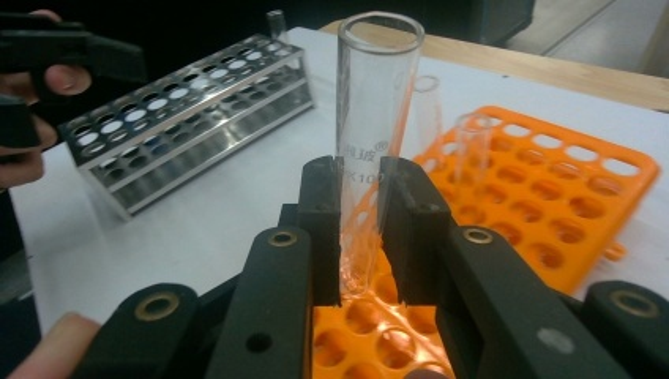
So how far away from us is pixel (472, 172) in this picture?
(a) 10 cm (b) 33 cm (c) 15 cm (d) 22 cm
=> d
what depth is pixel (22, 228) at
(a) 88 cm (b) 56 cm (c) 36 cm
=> c
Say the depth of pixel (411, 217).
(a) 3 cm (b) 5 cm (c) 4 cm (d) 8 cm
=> d
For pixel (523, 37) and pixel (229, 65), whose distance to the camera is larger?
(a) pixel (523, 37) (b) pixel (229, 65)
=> a
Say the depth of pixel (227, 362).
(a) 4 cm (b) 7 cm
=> a
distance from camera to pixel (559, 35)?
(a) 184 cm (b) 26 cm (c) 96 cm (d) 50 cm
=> a
